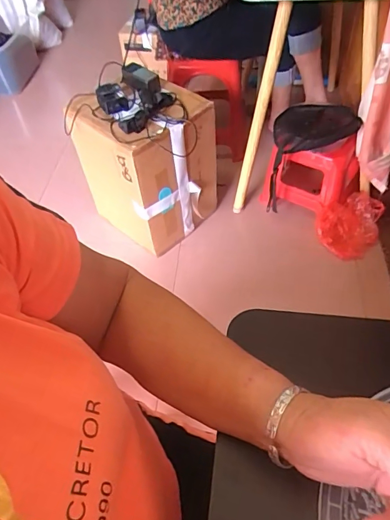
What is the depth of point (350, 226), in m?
1.327
